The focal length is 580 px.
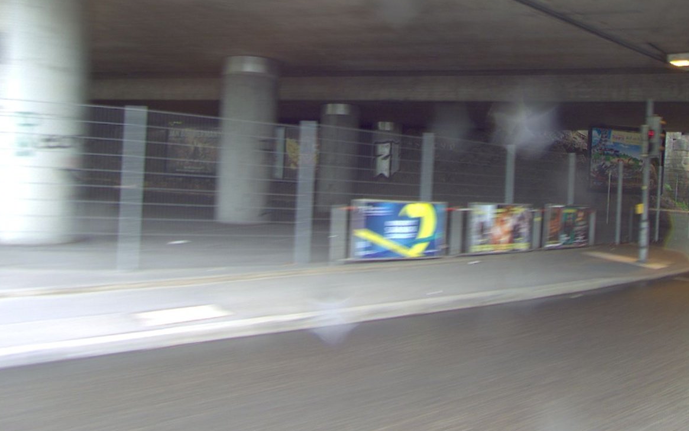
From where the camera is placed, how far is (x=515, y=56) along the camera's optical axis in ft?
47.8

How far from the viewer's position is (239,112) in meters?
15.8

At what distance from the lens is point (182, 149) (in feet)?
108

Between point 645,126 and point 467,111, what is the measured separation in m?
13.8

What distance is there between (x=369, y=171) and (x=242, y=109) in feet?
50.7

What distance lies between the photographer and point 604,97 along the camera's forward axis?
1923cm

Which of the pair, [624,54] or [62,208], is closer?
[62,208]

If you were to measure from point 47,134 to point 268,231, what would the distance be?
5.13 metres

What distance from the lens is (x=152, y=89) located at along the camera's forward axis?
24.7 m

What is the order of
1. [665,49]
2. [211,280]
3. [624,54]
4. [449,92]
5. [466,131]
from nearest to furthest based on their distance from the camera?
[211,280]
[665,49]
[624,54]
[449,92]
[466,131]

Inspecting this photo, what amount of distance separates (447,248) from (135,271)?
222 inches

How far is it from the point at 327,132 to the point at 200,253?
49.1ft

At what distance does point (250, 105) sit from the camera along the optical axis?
1586 cm

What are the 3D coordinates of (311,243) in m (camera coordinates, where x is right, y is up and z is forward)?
(-0.63, -0.49, 10.94)

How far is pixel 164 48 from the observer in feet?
52.1

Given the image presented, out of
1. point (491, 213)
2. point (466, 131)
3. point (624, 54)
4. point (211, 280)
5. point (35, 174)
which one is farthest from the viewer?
point (466, 131)

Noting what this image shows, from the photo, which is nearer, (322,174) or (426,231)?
(426,231)

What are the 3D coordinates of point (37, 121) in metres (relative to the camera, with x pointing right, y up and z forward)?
(-4.79, 1.41, 8.97)

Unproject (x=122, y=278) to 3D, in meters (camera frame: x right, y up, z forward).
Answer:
(-2.72, -0.73, 7.15)

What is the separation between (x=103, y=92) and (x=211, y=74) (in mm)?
5620

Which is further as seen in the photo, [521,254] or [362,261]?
[521,254]

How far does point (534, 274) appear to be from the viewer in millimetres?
9053

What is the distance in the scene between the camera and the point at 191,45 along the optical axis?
1533cm
